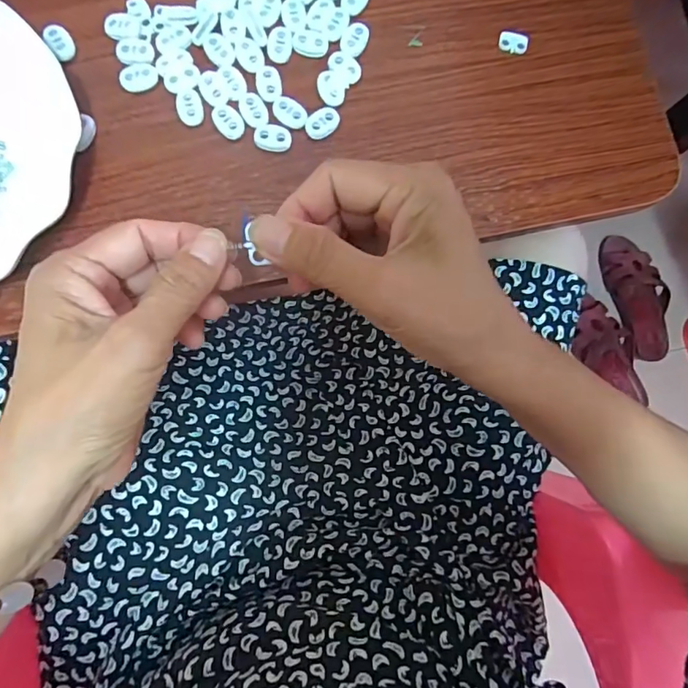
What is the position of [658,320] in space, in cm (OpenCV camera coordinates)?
(54.2, -4.0, 85.5)

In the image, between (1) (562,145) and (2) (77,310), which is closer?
(2) (77,310)

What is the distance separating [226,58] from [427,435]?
0.306 m

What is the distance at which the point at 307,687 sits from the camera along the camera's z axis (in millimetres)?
290

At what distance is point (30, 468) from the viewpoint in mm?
177

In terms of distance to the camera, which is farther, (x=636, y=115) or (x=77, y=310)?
(x=636, y=115)

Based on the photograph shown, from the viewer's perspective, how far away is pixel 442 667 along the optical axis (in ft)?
1.044

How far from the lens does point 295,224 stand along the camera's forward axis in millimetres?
206

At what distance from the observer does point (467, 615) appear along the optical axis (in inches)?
13.32

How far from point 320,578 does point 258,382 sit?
0.167 m

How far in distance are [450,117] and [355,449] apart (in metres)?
0.256

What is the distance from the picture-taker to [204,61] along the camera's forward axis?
12.24 inches

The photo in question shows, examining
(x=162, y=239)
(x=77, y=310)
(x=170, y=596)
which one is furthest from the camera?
(x=170, y=596)

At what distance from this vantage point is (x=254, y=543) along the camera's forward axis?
382 millimetres

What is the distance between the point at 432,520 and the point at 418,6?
36.6cm

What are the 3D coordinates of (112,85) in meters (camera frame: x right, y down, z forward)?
(-0.144, -0.162, 0.310)

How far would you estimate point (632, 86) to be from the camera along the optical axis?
1.084ft

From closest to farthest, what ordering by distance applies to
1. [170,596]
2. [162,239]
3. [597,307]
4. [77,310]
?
1. [77,310]
2. [162,239]
3. [170,596]
4. [597,307]

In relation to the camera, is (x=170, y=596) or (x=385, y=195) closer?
(x=385, y=195)

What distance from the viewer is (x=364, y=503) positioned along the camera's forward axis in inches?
15.36

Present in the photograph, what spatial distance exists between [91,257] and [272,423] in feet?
0.792

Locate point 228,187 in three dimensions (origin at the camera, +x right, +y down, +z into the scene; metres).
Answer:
(-0.072, -0.098, 0.310)

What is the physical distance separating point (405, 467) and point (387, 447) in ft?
0.070
